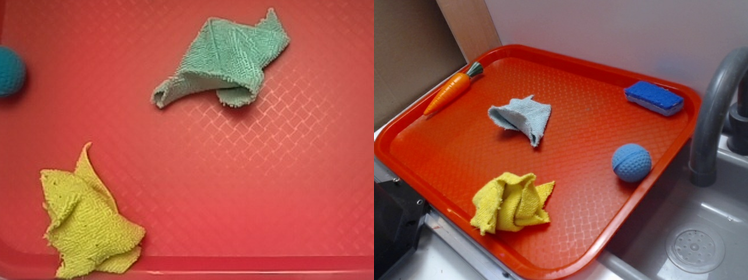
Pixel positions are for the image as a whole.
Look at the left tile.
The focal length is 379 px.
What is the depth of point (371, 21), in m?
0.302
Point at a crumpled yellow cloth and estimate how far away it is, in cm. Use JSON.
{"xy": [85, 217], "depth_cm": 24.5}
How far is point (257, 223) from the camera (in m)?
0.290
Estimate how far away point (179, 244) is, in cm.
29.0
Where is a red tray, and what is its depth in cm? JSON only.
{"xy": [336, 217], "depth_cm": 28.9}
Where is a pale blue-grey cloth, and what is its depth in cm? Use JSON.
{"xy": [222, 65], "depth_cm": 27.6}
